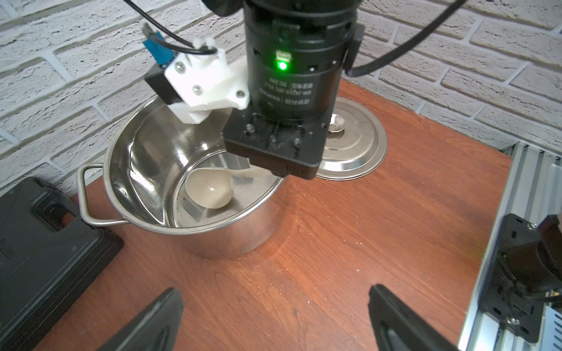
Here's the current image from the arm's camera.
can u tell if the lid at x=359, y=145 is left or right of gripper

It's right for the lid at x=359, y=145.

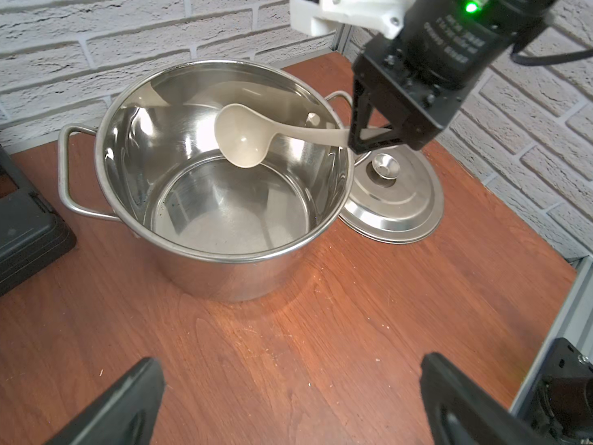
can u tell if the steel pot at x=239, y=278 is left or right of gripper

It's left for the steel pot at x=239, y=278.

